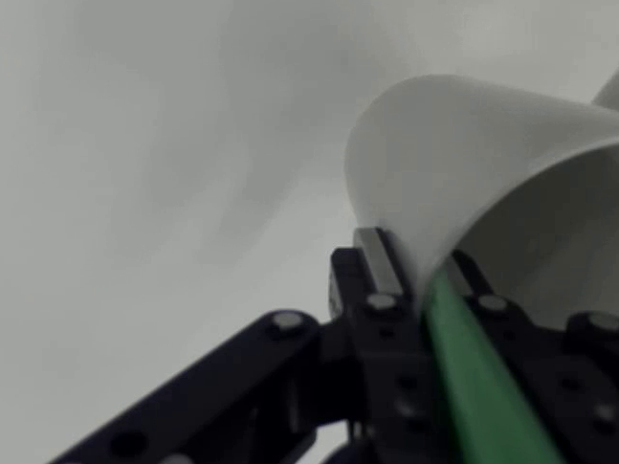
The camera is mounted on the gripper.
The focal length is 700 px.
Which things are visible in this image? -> A white cup-shaped object, black gripper parts with screws, a green strip and a pale surface are visible.
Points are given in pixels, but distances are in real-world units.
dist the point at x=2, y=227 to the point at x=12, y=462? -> Around 0.125 meters.
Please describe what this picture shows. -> The picture shows a close view of a black gripper with a green strip at the rim of a white, cup-shaped object against a plain pale surface.
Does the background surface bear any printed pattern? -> No, it appears plain, with only soft shadows upon it.
